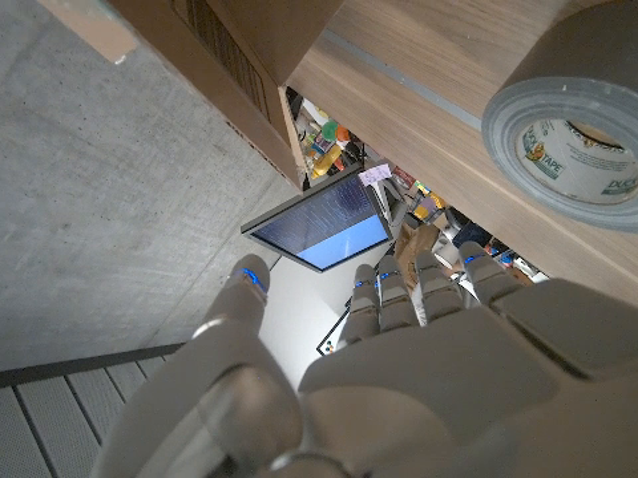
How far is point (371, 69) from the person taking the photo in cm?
41.0

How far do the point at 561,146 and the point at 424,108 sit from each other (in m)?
0.181

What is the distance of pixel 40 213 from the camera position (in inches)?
41.62

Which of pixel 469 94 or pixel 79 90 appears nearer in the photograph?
pixel 469 94

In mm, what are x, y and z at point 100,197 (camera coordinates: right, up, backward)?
(-852, 148, -1178)

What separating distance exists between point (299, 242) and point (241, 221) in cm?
103.6

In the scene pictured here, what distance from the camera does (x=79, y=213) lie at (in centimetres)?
115.5

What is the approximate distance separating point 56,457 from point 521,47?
71.97 inches

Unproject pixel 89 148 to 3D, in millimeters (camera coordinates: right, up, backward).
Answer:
(-791, 287, -1051)

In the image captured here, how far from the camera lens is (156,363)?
6.344ft

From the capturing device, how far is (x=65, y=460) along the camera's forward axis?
1202 millimetres

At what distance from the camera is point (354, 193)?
0.852m

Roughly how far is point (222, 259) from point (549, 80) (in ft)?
6.701

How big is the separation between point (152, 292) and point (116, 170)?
2.578ft

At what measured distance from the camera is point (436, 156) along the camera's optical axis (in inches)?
18.40

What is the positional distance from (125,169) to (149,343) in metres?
1.256

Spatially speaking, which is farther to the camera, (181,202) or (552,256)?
(181,202)

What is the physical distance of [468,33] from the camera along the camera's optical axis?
253mm

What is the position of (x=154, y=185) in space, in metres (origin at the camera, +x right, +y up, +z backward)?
(-0.719, 0.214, -1.322)

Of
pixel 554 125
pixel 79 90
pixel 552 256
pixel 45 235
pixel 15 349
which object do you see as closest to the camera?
pixel 554 125

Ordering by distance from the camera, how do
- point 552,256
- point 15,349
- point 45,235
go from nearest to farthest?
point 552,256 < point 45,235 < point 15,349

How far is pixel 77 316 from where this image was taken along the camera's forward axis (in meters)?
1.433

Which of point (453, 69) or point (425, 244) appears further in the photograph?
point (425, 244)
